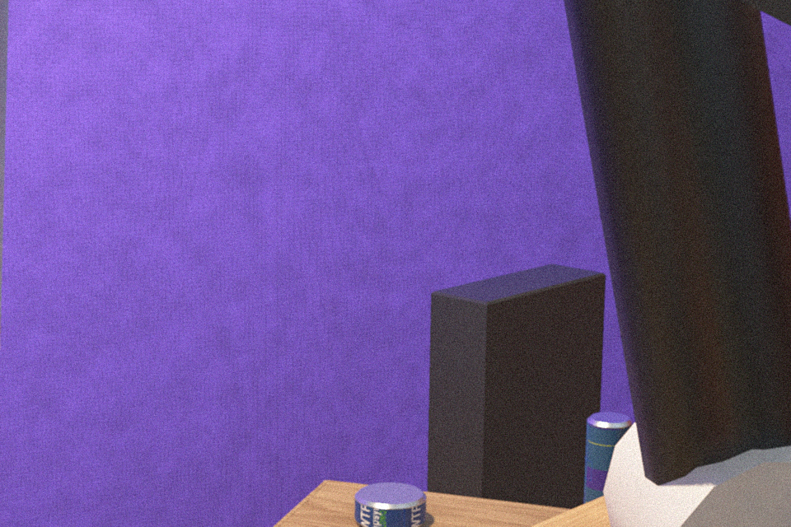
[INFO] depth reading for the surface at x=582, y=46 (centimeters): 70.4
[INFO] the surface at x=671, y=464 range from camera (centimeters): 73.5
[INFO] depth reading for the surface at x=612, y=333 (centimeters): 364.6
[INFO] the surface at x=634, y=437 depth from viewpoint (centimeters): 80.3
[INFO] more distant of the surface at x=620, y=419 / the surface at x=582, y=11: surface at x=620, y=419
[INFO] the surface at x=507, y=190 observed depth (centimeters): 345.1
